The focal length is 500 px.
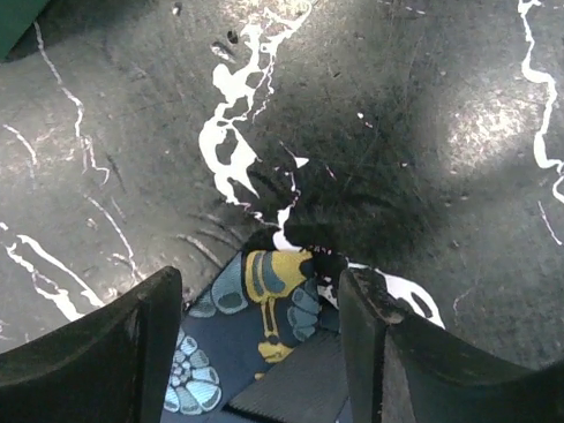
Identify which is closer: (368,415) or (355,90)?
(368,415)

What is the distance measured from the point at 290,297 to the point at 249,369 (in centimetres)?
3.1

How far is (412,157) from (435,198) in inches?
0.57

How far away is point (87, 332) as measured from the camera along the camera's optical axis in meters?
0.092

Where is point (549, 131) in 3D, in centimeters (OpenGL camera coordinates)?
(7.2, 2.1, -13.4)

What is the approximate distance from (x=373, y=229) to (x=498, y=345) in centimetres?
5.8

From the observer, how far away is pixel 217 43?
14.1cm

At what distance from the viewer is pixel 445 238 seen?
0.496 feet

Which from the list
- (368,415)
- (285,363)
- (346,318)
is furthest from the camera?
(285,363)

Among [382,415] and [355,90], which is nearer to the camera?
[382,415]

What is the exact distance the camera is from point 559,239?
5.70 inches

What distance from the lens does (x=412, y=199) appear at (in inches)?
5.85

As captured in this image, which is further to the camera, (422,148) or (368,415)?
(422,148)

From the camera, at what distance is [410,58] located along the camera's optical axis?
0.134m

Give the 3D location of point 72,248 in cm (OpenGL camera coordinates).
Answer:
(-7.5, -1.3, -17.9)

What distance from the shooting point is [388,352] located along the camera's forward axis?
0.083 meters

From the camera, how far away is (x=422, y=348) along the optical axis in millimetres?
83

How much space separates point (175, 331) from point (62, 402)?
0.072 meters

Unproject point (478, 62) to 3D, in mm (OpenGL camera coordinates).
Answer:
(51, 39, -131)

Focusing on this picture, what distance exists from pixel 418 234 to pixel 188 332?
0.265 feet

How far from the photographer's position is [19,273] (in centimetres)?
18.8

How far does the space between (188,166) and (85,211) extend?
4.3cm

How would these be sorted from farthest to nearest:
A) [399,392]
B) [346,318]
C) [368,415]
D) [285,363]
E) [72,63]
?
[285,363]
[72,63]
[346,318]
[368,415]
[399,392]
